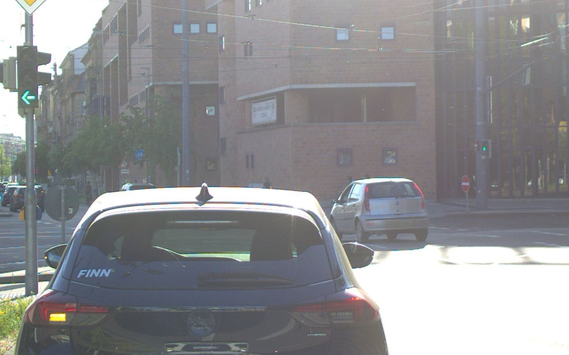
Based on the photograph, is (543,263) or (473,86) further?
(473,86)

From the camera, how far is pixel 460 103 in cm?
7530

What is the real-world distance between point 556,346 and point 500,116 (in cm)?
5466

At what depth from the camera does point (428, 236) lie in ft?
112

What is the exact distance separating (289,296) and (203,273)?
2315 millimetres

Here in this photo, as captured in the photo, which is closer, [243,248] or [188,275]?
[243,248]

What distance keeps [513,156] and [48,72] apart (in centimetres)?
5759

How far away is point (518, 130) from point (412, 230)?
150 feet

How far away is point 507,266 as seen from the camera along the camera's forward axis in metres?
23.6

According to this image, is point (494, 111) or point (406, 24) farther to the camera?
point (406, 24)

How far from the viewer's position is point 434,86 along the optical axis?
7452cm

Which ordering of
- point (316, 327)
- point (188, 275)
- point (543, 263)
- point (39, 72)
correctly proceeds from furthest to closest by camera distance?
1. point (543, 263)
2. point (39, 72)
3. point (188, 275)
4. point (316, 327)

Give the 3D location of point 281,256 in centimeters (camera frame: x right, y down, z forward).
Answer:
(-1, 34, 598)

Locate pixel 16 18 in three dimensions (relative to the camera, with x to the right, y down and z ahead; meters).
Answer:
(-3.50, -2.07, 18.22)

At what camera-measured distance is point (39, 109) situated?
17945mm

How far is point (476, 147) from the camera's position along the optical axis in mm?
74201

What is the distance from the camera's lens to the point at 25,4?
17.7 metres

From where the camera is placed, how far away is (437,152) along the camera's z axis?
74605 mm

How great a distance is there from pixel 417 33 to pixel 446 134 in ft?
18.3

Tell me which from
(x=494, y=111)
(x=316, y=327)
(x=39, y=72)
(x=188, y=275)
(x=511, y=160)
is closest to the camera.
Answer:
(x=316, y=327)

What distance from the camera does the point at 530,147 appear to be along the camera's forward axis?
72991mm

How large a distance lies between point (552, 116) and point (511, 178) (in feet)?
24.9

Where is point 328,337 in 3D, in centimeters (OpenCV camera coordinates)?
(18, 66, 577)
